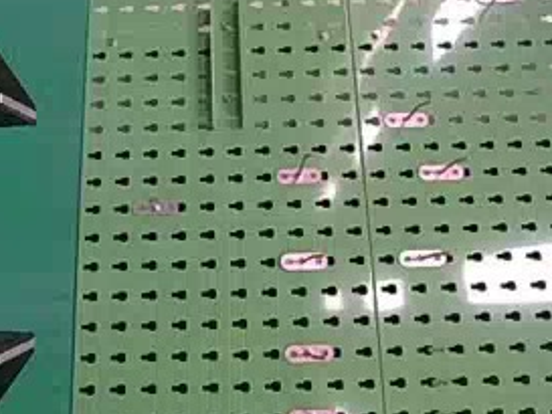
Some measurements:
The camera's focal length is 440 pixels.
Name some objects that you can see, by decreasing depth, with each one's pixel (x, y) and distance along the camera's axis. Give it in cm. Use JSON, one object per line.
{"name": "pink pegboard hook", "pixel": [411, 120], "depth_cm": 78.5}
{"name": "pink pegboard hook", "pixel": [288, 176], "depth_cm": 77.1}
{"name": "pink pegboard hook", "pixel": [431, 172], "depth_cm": 76.4}
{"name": "pink pegboard hook", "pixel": [292, 261], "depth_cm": 74.1}
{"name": "pink pegboard hook", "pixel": [433, 257], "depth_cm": 73.5}
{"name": "pink pegboard hook", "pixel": [294, 354], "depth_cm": 70.9}

